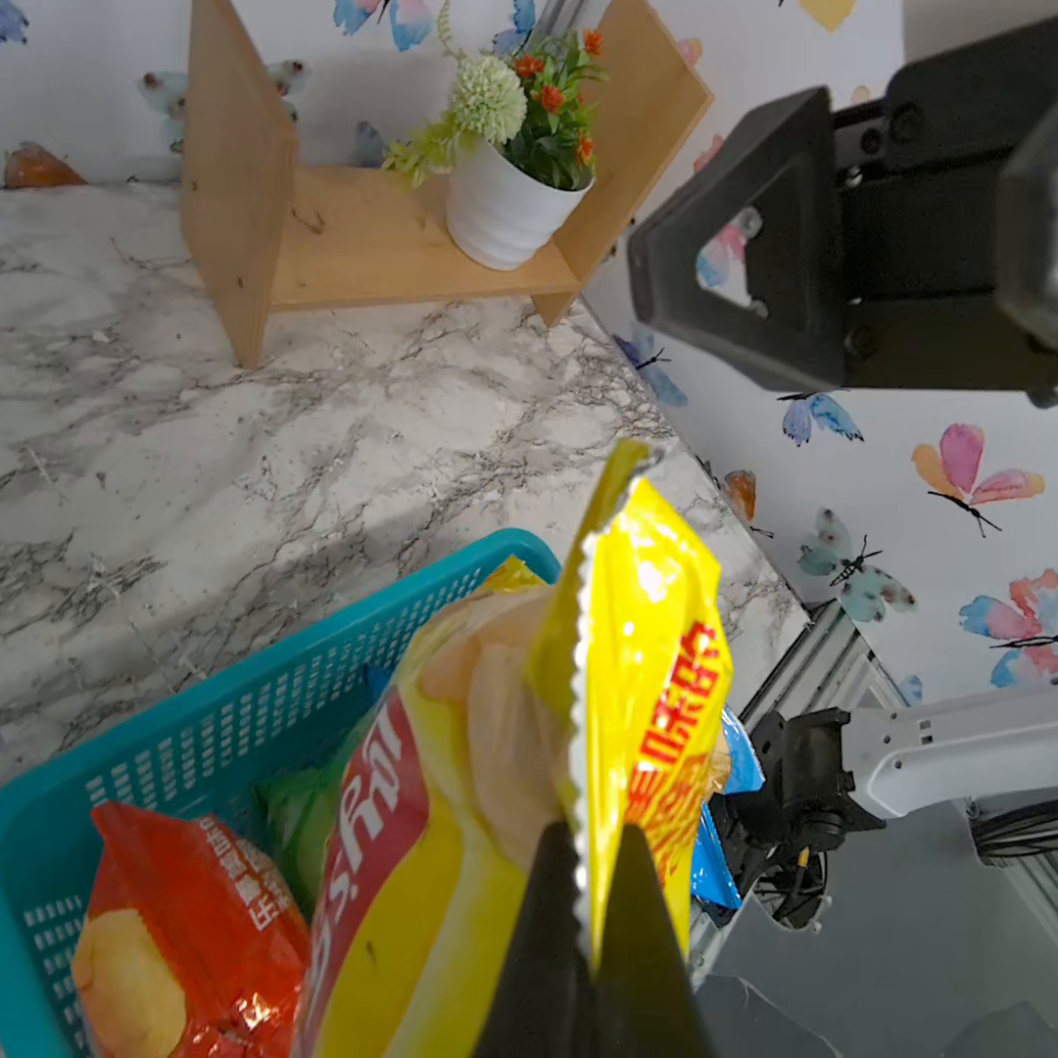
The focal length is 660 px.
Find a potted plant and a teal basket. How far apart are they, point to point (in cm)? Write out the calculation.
Potted plant: pixel (513, 145), depth ~ 59.5 cm
Teal basket: pixel (259, 721), depth ~ 40.0 cm
Difference across the image ~ 44.1 cm
Depth difference = 59.5 - 40.0 = 19.5 cm
Total distance = sqrt(difference across the image**2 + depth difference**2) = sqrt(44.1**2 + 19.5**2) = 48.2 cm
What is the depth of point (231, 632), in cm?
46.2
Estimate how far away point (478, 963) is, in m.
0.08
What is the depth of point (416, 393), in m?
0.65
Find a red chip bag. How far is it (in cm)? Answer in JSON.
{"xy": [194, 937], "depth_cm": 23.3}
